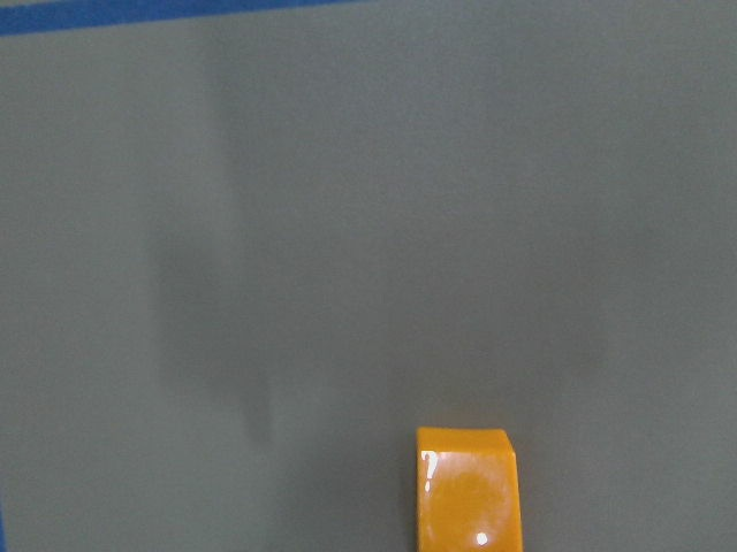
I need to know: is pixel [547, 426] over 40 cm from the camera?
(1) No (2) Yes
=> 1
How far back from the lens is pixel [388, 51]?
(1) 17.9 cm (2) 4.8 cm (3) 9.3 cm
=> 1
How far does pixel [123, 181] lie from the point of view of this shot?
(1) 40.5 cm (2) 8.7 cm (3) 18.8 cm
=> 3
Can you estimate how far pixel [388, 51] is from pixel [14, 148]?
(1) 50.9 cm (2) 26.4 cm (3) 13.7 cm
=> 3
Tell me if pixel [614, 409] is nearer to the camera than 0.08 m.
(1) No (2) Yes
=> 1
